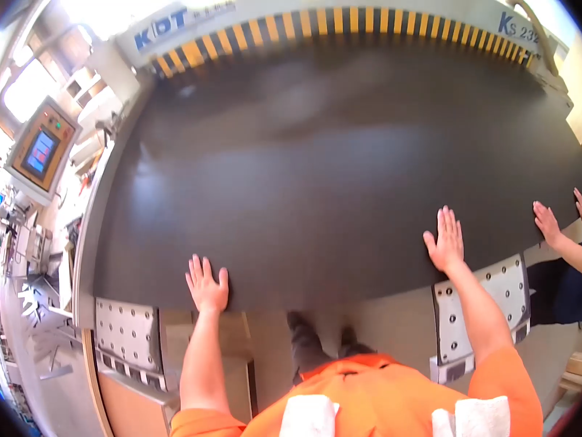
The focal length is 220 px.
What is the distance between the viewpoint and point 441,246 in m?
0.462

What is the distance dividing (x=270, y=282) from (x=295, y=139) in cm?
90.4

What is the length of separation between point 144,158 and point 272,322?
4.088 feet

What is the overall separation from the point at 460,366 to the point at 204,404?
0.612 m

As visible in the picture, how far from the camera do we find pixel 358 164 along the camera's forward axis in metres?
1.210

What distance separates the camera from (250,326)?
54.68 inches

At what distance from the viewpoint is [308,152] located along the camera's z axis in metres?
1.262

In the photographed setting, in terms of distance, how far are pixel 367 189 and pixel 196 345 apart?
44.06 inches

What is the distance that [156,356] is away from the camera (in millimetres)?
513

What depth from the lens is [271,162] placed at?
1277 mm

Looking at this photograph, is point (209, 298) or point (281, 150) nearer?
point (209, 298)

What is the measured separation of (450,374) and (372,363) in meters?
0.237

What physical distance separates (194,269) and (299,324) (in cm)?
100.7

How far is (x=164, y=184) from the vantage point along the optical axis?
922mm

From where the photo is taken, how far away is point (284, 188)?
1.319 meters

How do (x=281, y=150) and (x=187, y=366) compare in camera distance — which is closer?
(x=187, y=366)

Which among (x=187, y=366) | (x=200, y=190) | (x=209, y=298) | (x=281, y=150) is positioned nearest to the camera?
(x=187, y=366)

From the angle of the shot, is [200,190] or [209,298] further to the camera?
[200,190]

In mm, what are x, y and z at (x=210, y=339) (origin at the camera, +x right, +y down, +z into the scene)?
(-164, 249, 388)

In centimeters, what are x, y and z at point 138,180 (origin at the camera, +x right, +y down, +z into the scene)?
(-68.7, -16.7, 82.3)

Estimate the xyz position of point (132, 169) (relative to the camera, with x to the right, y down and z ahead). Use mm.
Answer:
(-745, -222, 834)

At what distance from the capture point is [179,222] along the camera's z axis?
106.0cm

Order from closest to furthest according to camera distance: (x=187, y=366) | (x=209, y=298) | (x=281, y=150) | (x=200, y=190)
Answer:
1. (x=187, y=366)
2. (x=209, y=298)
3. (x=200, y=190)
4. (x=281, y=150)
